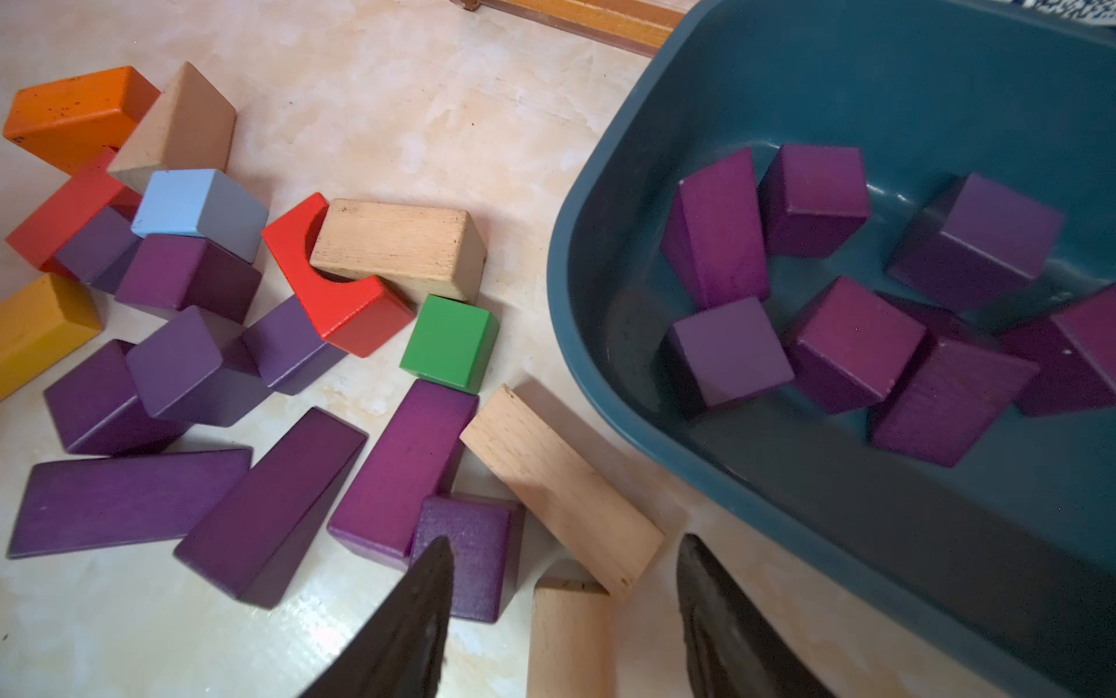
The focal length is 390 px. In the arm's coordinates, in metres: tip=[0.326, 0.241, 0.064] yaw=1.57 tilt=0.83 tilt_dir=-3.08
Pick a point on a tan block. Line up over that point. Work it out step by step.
Tan block: at (570, 640)
Where the gripper would land: (570, 542)
Offset right in the picture ≈ 0.000 m
Offset up in the picture ≈ -0.026 m
Picture right, in the arm's axes = (cos(yaw), sin(yaw)) = (cos(1.57), sin(1.57)) = (0.001, 1.000)
Picture up, in the arm's axes = (-sin(yaw), cos(yaw)) = (-1.000, 0.001)
Move = offset right · picture right + offset up · picture up = 0.000 · (0.001, 1.000) + (-0.026) · (-1.000, 0.001) = (0.026, 0.000) m
Goal = tip + move = (0.326, 0.241) + (0.026, 0.000) = (0.352, 0.241) m
Length of the move = √(0.026² + 0.000²) = 0.026 m
Already lined up (within 0.02 m)? 0.026 ≥ 0.02, so no
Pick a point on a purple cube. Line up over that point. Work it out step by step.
Purple cube: at (477, 543)
Where the gripper would land: (570, 542)
Offset right in the picture ≈ -0.027 m
Offset up in the picture ≈ 0.000 m
Picture right, in the arm's axes = (cos(yaw), sin(yaw)) = (cos(1.57), sin(1.57)) = (0.001, 1.000)
Picture up, in the arm's axes = (-sin(yaw), cos(yaw)) = (-1.000, 0.001)
Move = offset right · picture right + offset up · picture up = -0.027 · (0.001, 1.000) + 0.000 · (-1.000, 0.001) = (0.000, -0.027) m
Goal = tip + move = (0.326, 0.241) + (0.000, -0.027) = (0.326, 0.214) m
Length of the move = √(0.000² + (-0.027)²) = 0.027 m
Already lined up (within 0.02 m)? 0.027 ≥ 0.02, so no
